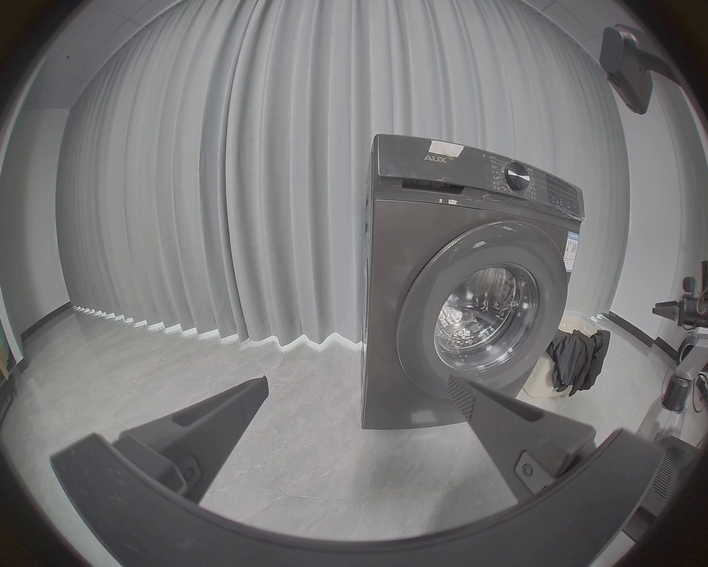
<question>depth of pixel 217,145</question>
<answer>About 664 millimetres.</answer>
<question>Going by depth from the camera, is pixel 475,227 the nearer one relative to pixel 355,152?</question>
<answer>Yes.</answer>
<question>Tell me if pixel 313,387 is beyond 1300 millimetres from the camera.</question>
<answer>No.</answer>
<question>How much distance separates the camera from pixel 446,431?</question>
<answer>About 549 millimetres.</answer>
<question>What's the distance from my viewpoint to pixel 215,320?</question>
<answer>About 1020 millimetres.</answer>
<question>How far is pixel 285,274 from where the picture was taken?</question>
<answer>About 932 millimetres.</answer>
